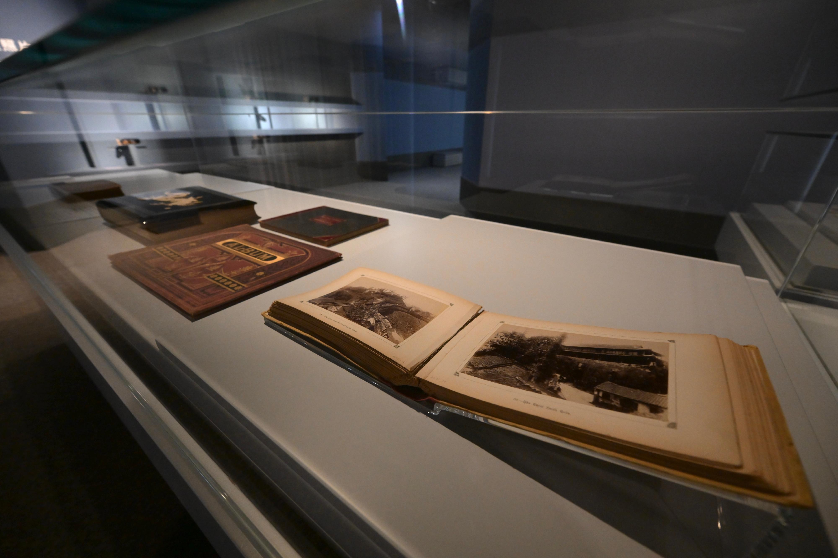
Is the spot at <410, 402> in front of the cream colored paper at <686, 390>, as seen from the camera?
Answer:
no
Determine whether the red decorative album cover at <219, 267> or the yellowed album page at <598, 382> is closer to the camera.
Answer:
the yellowed album page
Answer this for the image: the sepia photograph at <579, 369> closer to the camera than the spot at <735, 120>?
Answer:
yes
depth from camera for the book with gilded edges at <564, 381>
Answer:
roughly 39.9 centimetres
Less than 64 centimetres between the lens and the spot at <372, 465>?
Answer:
yes
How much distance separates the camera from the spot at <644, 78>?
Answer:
roughly 107.0 centimetres
